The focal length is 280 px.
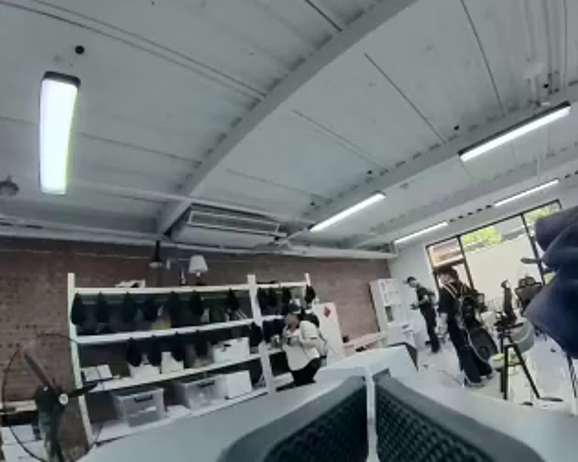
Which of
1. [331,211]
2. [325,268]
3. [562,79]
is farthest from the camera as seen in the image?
[325,268]

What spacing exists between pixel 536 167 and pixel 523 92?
2.02 metres

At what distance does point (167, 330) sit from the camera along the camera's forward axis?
8.827ft

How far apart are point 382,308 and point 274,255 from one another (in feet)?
7.54

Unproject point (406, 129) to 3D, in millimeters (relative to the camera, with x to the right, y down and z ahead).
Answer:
(1136, -1056, 2540)

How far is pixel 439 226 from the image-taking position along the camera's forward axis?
4.53 m

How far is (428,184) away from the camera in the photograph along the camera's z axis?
147.24 inches

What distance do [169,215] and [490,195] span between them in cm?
470.7

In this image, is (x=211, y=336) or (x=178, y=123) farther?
(x=211, y=336)

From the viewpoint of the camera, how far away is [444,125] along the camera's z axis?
8.145 ft

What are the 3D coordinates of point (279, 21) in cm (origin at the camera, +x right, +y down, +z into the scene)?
(-11.8, -122.7, 146.1)

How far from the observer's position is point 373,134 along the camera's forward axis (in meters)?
2.62

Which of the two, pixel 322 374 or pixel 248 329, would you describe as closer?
pixel 322 374

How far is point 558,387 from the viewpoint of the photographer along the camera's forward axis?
1.64 m

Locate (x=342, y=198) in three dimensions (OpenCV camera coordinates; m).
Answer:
(0.723, -0.452, 3.806)

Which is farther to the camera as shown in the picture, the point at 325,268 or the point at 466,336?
the point at 325,268

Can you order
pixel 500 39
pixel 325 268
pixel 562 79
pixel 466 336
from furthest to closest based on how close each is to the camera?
pixel 325 268
pixel 466 336
pixel 562 79
pixel 500 39

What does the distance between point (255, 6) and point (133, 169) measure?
1918 mm

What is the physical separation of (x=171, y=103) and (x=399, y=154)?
2370 millimetres

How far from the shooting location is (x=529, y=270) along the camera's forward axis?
12.037 feet

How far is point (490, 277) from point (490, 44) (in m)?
4.17

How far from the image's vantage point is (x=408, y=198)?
417.4cm

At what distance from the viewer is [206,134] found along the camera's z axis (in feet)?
7.79
